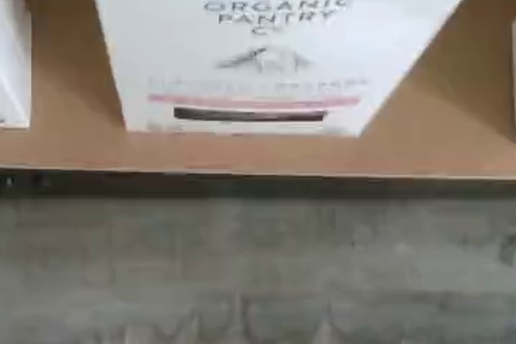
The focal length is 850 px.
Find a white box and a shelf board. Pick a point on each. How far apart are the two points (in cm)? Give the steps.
White box: at (252, 20), depth ≈ 29.1 cm
Shelf board: at (445, 127), depth ≈ 43.7 cm
Gap across the image ≈ 11.6 cm
Depth gap = 43.7 - 29.1 = 14.6 cm
Straight-line distance = √(gap across the image² + depth gap²) = √(11.6² + 14.6²) = 18.6 cm
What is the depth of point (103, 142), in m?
0.443
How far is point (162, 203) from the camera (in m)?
0.509
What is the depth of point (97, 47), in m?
0.448
